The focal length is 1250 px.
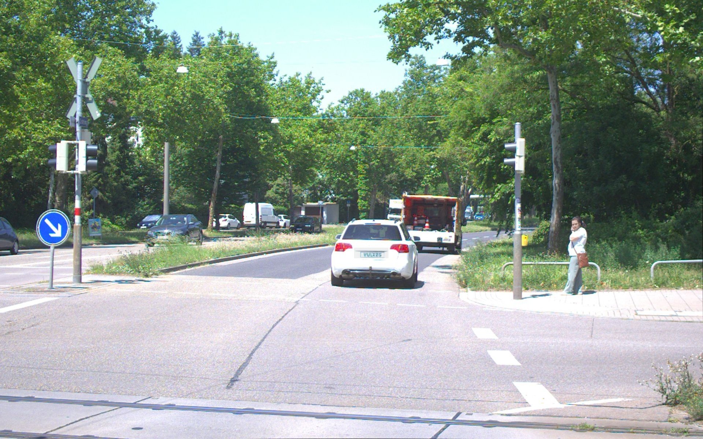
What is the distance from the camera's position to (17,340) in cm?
1409

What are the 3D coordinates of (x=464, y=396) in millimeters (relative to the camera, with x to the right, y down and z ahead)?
(961, 1509, 10507)

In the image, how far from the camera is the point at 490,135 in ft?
159

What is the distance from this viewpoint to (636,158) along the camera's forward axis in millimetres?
40564

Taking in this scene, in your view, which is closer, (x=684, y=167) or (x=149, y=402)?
(x=149, y=402)

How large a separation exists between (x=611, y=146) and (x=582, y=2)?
595 inches

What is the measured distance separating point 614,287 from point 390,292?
450 centimetres

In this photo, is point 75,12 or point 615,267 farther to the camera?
point 75,12

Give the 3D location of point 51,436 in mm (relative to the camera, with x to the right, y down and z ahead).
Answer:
(-2048, 1518, 8639)

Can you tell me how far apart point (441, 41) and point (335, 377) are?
79.9 ft

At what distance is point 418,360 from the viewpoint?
1320cm

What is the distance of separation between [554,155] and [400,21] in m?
13.8

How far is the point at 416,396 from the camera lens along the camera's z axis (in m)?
10.6

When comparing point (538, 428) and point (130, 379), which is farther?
point (130, 379)

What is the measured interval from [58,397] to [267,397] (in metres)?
1.71

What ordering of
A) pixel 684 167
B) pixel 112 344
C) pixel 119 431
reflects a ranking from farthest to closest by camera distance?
pixel 684 167, pixel 112 344, pixel 119 431

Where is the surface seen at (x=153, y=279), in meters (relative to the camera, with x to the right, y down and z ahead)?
(-4.14, 1.35, 26.56)

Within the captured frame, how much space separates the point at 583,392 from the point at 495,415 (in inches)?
60.2

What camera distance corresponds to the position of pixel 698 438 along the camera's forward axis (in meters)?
8.68

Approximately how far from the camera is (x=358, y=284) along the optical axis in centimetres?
2676

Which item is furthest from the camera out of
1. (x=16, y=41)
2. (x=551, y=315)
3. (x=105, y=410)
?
(x=16, y=41)

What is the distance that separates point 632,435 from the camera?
8.79 meters

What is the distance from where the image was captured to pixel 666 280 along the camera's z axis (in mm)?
24799
